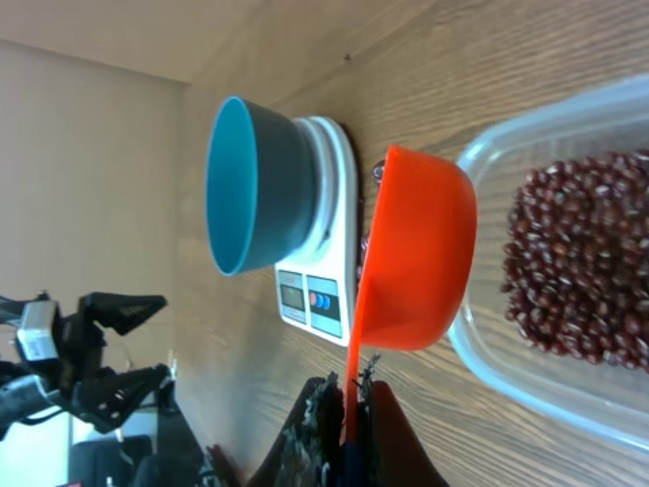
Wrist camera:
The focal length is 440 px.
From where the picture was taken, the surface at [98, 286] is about 43.6 inches away.
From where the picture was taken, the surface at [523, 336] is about 8.0 inches away.
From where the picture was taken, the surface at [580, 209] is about 7.1 inches away.
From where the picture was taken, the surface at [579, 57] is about 8.6 inches away.
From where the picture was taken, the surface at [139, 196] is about 44.3 inches away.
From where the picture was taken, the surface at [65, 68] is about 38.7 inches away.
